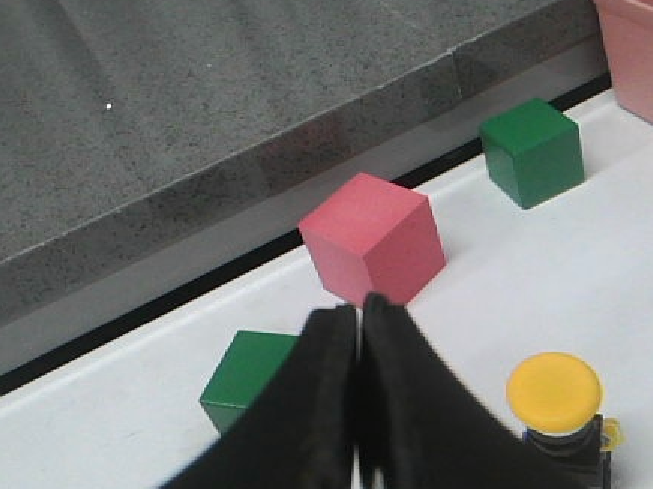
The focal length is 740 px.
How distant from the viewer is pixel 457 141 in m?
0.524

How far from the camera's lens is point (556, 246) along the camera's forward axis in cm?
45.4

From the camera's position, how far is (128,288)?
1.626 ft

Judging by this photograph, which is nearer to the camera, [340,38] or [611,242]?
[611,242]

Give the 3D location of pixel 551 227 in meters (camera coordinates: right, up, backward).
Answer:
(0.144, 0.011, -0.467)

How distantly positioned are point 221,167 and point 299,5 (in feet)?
0.722

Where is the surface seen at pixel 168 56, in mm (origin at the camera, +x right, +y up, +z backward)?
(-131, 156, -610)

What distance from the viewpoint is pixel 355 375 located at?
104 millimetres

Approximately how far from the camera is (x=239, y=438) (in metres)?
0.077

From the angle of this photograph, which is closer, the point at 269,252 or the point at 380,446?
the point at 380,446

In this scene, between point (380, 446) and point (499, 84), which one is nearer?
point (380, 446)

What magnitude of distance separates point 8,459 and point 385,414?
43.5cm

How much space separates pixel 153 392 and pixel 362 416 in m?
0.377

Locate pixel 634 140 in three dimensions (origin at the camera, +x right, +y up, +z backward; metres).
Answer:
(0.214, 0.072, -0.504)

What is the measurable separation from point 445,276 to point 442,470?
399mm

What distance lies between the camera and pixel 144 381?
47.5 centimetres

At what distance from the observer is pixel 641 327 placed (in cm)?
39.5

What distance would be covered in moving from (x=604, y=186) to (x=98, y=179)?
33.1cm

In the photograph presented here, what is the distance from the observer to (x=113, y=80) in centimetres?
60.5

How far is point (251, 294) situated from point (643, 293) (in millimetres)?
246

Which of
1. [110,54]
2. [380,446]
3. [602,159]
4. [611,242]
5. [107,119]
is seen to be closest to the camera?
[380,446]

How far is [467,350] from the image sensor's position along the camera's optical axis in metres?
0.419

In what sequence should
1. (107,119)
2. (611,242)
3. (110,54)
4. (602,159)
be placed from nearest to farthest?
1. (611,242)
2. (602,159)
3. (107,119)
4. (110,54)
